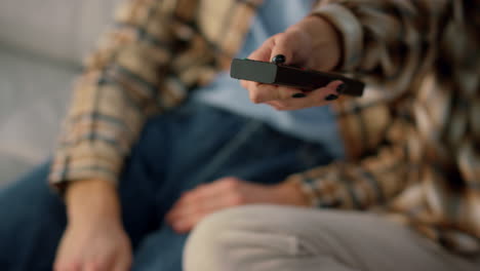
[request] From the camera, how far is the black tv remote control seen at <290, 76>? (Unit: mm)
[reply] It's roughly 556 mm from the lens.
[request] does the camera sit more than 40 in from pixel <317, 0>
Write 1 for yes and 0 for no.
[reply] 0
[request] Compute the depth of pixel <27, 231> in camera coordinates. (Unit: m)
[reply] Around 0.833 m.
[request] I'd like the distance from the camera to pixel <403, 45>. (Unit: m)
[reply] I'd estimate 0.767 m.
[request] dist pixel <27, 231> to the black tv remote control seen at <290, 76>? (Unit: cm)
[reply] 51.7 cm
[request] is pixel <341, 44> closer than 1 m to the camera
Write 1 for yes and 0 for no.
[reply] 1
